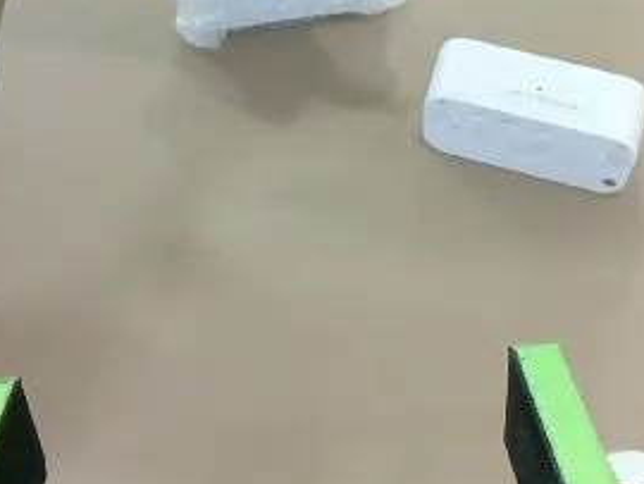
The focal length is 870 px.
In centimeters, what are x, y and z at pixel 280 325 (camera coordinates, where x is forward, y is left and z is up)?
(53.3, 2.5, -5.2)

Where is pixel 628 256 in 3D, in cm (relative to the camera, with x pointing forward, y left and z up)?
(53.2, -19.6, -1.2)

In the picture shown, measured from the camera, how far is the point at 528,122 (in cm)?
50.5

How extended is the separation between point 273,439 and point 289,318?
77 mm

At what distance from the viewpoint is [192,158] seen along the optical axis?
0.589 m

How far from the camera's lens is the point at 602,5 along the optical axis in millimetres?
619

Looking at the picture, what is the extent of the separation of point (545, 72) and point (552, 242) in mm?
107

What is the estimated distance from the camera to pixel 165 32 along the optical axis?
64.1 cm

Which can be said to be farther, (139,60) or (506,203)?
(139,60)

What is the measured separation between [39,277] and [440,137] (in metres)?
0.280

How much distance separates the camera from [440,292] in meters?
0.534

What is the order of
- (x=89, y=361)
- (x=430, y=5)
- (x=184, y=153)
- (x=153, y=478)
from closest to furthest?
1. (x=153, y=478)
2. (x=89, y=361)
3. (x=184, y=153)
4. (x=430, y=5)

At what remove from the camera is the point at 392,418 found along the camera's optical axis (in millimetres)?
502

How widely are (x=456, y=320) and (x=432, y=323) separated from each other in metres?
0.015

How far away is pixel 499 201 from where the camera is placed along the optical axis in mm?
557

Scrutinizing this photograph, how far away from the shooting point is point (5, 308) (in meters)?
0.550

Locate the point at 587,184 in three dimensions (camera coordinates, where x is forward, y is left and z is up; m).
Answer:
(0.547, -0.173, 0.035)

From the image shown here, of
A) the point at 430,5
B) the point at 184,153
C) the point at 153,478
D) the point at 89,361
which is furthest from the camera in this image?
the point at 430,5

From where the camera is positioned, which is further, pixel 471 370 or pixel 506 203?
pixel 506 203

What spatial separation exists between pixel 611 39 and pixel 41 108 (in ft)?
1.403

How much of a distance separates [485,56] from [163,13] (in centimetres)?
26.6

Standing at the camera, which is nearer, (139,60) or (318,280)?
(318,280)

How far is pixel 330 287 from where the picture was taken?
0.542m
